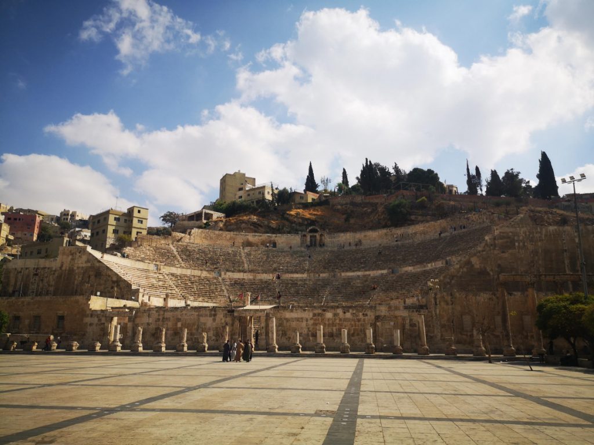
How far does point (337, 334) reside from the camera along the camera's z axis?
97.3ft

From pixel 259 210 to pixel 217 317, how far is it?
46.9m

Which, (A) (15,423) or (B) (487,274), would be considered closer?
(A) (15,423)

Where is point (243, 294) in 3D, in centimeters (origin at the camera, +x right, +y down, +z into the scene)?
(-511, 689, 3950)

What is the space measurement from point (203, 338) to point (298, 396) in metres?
19.5

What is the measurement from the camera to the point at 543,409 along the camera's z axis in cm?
857

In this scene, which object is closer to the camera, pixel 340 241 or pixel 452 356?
pixel 452 356

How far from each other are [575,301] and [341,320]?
47.1ft

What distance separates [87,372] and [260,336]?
52.7 ft

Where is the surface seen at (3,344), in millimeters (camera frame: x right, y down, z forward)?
(-19434, 8077, 27156)

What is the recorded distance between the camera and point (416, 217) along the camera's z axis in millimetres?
69625

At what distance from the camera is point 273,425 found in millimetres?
6855

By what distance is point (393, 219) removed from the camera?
69.1 m

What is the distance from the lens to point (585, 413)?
822 cm

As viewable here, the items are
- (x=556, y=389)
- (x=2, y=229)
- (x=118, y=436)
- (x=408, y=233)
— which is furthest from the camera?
(x=2, y=229)

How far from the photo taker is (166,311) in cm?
3058

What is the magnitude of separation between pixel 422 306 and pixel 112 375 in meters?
22.5

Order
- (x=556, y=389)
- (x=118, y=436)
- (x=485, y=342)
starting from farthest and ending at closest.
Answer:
(x=485, y=342) > (x=556, y=389) > (x=118, y=436)

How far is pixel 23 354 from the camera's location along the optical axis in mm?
24500

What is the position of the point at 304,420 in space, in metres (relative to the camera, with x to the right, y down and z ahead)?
(0.13, 3.50, 7.22)

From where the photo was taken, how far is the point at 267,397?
9.60m

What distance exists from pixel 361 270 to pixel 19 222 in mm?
68393

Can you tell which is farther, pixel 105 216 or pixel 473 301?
pixel 105 216
